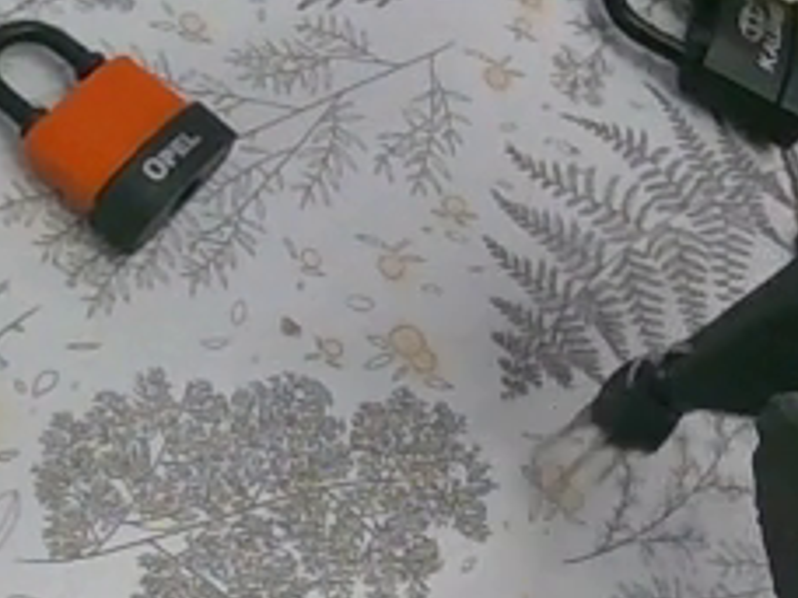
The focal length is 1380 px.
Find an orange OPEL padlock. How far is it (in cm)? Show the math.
Position in the image: (127, 152)
Edges: (35, 167), (139, 63)
Apparent size = sqrt((139 - 35)**2 + (167 - 63)**2) = 147 px
Actual size ~ 4.2 cm
Depth = focal length * actual size / apparent size = 1380 * 4.2 / 147 = 39.4 cm
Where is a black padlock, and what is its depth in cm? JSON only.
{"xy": [750, 57], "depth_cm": 48.8}
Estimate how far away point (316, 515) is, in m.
0.37
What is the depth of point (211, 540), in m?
0.36
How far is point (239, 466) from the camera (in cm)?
37.0
